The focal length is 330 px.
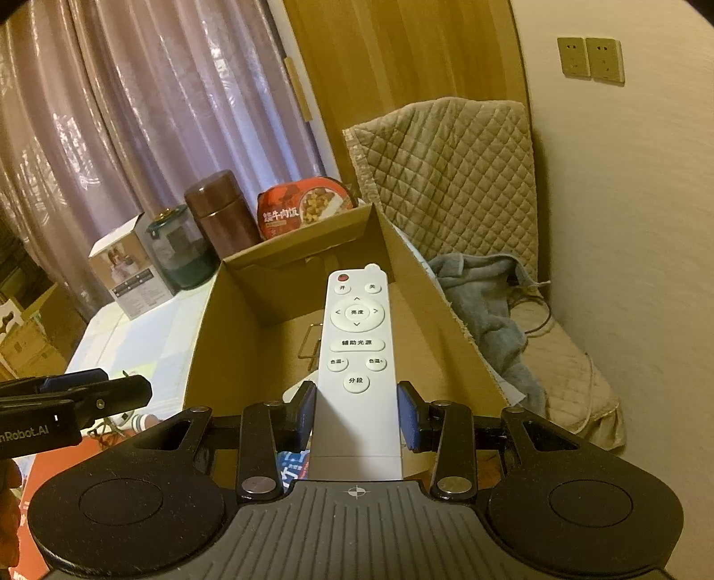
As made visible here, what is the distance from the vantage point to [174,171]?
130.7 cm

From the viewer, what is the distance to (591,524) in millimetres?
38

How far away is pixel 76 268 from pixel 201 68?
1301 millimetres

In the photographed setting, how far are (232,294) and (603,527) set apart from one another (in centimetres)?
43.2

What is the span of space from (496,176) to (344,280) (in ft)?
2.112

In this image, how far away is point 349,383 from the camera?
0.137 metres

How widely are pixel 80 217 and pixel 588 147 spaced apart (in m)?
2.109

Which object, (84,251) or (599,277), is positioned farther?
(84,251)

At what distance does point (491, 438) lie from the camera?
0.084 m

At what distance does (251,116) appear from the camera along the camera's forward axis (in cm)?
122.8

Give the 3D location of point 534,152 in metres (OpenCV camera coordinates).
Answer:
(0.473, -0.411, 0.718)

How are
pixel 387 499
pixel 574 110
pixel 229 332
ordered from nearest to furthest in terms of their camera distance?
pixel 387 499 → pixel 229 332 → pixel 574 110

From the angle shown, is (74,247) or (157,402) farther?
(74,247)

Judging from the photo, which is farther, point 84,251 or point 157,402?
point 84,251

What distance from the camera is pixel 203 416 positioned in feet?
0.283

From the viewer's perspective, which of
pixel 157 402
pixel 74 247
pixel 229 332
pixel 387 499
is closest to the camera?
pixel 387 499

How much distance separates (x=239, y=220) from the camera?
619mm

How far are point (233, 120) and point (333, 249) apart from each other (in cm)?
118.8

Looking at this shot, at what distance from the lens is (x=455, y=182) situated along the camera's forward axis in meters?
0.671

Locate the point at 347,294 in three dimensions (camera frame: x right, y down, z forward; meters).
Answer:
(-0.004, -0.008, 0.180)

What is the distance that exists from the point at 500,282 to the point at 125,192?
1.659 m

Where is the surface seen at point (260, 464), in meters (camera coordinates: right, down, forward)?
(-0.020, 0.033, 0.065)

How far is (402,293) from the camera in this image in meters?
0.461
